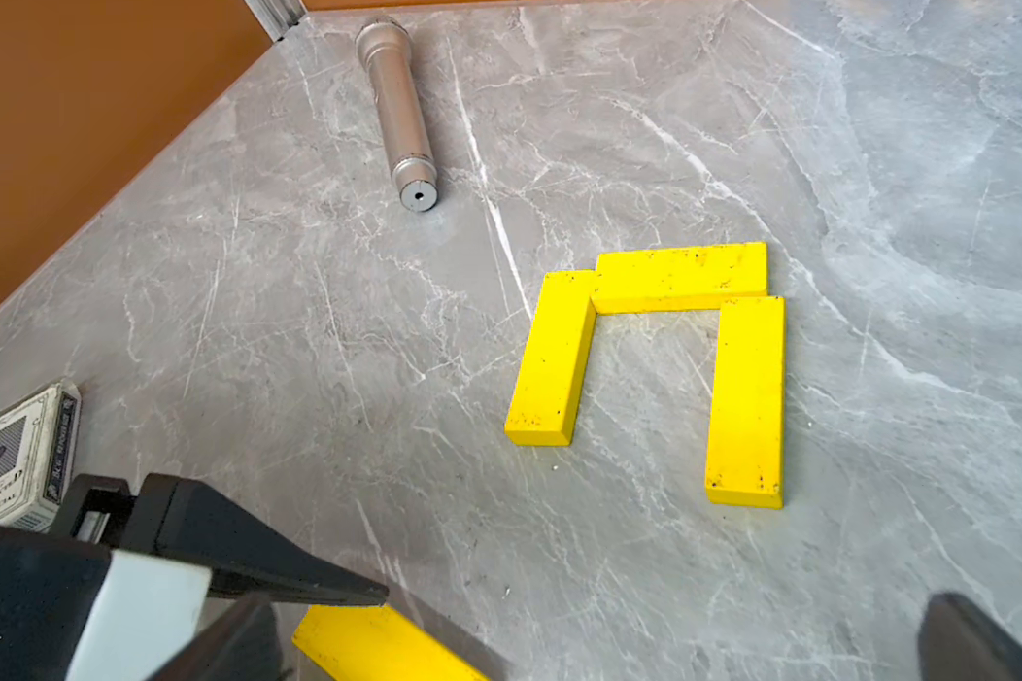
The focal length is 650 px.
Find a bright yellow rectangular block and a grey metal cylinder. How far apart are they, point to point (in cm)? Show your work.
Bright yellow rectangular block: pixel (751, 333), depth ≈ 30.1 cm
Grey metal cylinder: pixel (382, 42), depth ≈ 55.6 cm
Gap across the image ≈ 32.5 cm
Depth gap = 55.6 − 30.1 = 25.5 cm
Total distance = √(gap across the image² + depth gap²) = √(32.5² + 25.5²) = 41.3 cm
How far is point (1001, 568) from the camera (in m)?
0.229
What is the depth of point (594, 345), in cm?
34.0
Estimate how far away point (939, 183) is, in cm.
34.2
